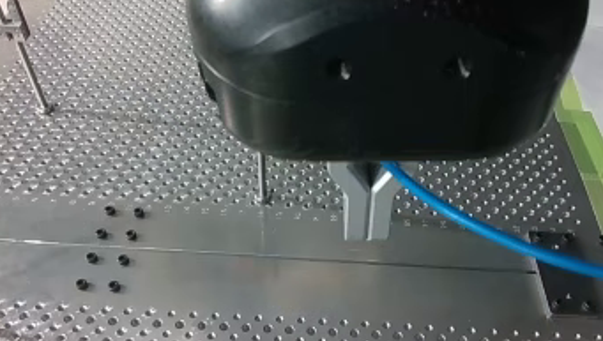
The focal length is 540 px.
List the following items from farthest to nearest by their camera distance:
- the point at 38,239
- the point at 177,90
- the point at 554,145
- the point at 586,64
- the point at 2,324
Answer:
the point at 586,64 → the point at 177,90 → the point at 554,145 → the point at 38,239 → the point at 2,324

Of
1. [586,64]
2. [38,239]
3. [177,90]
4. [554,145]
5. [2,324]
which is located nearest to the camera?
[2,324]

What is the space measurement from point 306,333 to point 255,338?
0.047 metres

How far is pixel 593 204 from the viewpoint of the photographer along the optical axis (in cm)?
60.7

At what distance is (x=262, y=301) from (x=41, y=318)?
0.198m

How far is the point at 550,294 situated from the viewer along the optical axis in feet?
1.695

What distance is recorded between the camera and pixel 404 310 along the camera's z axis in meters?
0.507

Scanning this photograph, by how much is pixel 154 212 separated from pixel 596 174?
20.42 inches

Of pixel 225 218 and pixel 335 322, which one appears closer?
pixel 335 322

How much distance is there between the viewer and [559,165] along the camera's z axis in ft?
2.129

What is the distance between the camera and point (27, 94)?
0.707m

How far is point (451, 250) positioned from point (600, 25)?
22.58 inches

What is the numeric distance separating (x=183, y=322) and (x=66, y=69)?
1.397ft

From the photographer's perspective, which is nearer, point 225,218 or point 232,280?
point 232,280

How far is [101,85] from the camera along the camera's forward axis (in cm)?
72.4

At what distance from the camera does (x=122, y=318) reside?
0.493m

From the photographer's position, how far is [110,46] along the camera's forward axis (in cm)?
78.5

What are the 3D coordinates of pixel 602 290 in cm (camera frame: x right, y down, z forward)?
(30.1, 12.1, 52.7)

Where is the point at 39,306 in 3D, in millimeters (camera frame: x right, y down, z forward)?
(-240, 126, 501)

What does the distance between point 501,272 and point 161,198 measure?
0.368 m

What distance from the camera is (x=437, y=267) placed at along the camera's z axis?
1.776ft

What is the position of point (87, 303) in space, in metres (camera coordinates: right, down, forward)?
(-0.198, 0.123, 0.503)

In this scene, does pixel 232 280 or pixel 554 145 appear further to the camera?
pixel 554 145
